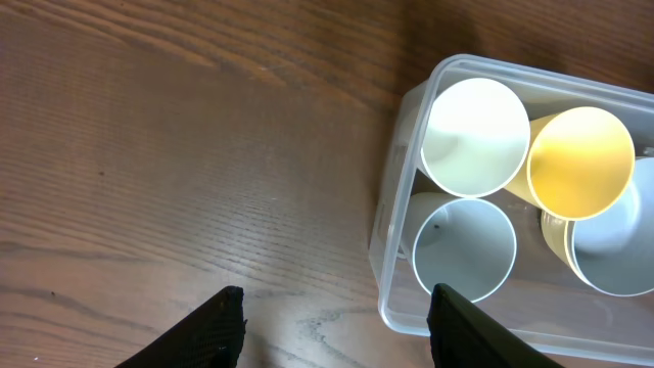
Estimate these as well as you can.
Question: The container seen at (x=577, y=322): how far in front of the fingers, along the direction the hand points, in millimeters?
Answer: ~181 millimetres

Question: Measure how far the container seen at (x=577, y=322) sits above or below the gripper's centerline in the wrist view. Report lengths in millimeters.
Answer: 216 millimetres down

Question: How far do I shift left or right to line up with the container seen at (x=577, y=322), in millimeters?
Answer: 267 millimetres right

